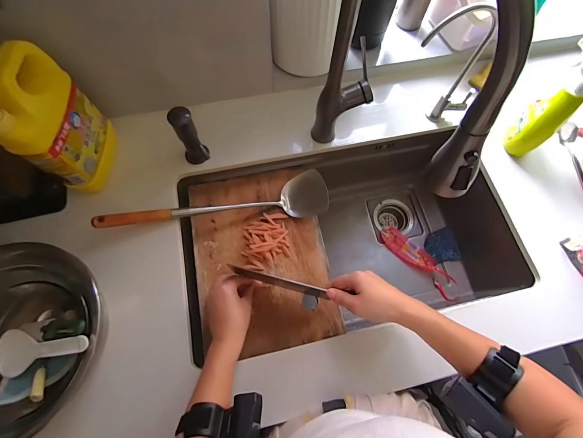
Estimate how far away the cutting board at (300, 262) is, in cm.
58.5
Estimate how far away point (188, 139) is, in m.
0.520
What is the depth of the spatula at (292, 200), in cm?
56.8
